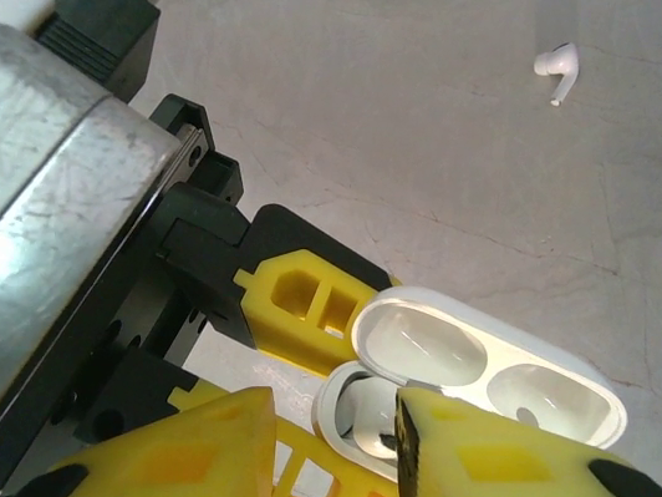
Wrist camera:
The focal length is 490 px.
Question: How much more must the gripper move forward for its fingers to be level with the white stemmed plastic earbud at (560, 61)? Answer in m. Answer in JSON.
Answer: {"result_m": 0.210}

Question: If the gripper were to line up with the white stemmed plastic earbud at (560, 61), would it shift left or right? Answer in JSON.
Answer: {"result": "right"}

